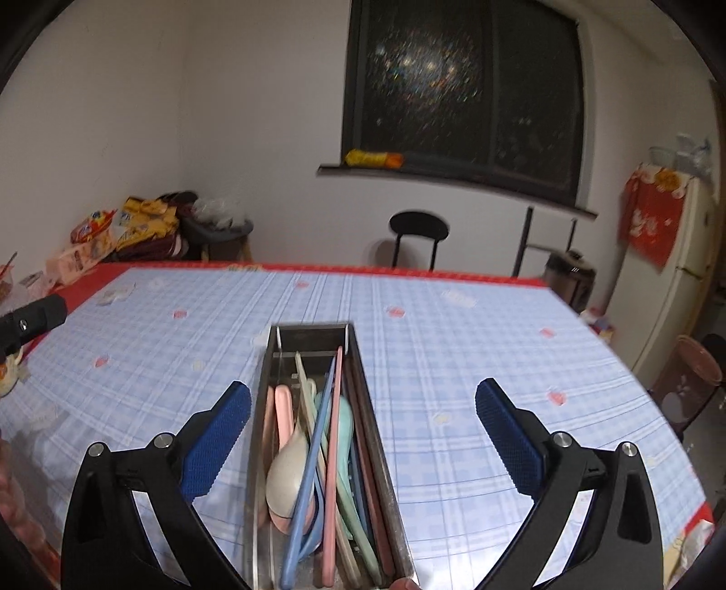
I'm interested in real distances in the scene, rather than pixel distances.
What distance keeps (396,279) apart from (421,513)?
441 mm

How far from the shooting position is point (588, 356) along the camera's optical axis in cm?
33.8

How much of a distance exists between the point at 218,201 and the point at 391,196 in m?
0.768

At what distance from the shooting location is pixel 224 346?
0.338 m

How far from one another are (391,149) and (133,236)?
116.9 centimetres

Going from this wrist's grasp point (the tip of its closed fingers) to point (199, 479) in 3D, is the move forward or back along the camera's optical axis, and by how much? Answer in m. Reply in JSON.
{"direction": "back", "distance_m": 0.070}

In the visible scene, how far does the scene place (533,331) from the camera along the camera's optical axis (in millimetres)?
404

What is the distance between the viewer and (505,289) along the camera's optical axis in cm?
54.3

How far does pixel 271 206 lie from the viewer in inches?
48.16

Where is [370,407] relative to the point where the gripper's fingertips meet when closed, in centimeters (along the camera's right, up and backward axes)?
(0.6, -5.1, -9.1)

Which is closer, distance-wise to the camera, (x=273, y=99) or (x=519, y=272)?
(x=273, y=99)

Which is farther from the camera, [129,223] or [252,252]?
[252,252]

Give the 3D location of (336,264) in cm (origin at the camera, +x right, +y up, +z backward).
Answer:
(-12.0, 18.2, -136.6)

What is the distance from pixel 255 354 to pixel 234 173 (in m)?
1.159

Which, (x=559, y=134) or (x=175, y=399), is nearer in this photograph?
(x=175, y=399)

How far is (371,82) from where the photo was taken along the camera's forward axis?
1.038 m

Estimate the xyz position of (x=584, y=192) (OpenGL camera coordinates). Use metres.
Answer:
(1.332, 0.655, -1.175)

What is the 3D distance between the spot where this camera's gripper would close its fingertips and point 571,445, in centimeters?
9.5

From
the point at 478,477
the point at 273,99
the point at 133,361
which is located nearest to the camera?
the point at 478,477

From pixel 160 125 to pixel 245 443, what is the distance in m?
1.414

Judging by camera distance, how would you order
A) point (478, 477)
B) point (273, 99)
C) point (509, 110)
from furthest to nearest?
1. point (509, 110)
2. point (273, 99)
3. point (478, 477)

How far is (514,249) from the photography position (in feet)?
4.334

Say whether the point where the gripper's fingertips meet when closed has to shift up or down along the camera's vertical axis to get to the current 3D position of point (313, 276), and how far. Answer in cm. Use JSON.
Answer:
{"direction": "up", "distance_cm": 8.7}

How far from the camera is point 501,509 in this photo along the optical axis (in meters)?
0.161

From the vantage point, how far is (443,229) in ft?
3.467

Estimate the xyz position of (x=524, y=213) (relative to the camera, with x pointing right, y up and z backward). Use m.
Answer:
(0.851, 0.460, -1.224)

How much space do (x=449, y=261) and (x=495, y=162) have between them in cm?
61.3
